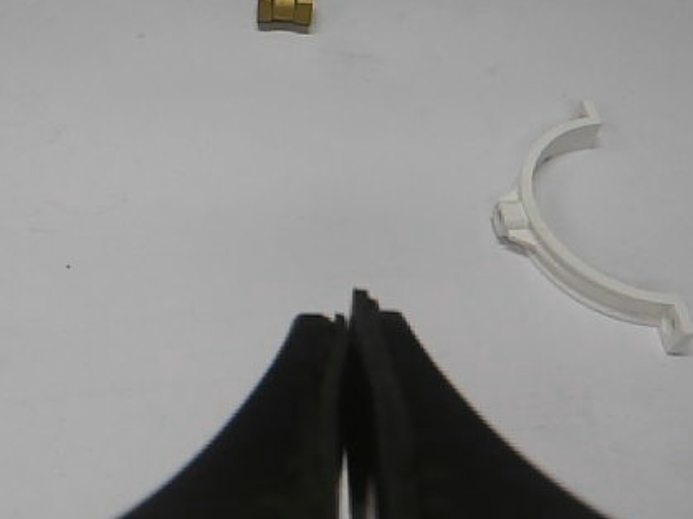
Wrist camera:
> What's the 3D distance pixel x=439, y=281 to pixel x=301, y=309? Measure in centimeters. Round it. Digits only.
7
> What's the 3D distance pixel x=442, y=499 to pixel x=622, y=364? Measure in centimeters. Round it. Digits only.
33
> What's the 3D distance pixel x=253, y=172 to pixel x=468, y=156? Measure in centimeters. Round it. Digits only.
12
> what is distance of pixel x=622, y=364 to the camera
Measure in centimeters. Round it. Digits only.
38
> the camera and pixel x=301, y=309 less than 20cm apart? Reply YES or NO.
NO.
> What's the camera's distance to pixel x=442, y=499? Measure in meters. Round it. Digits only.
0.07
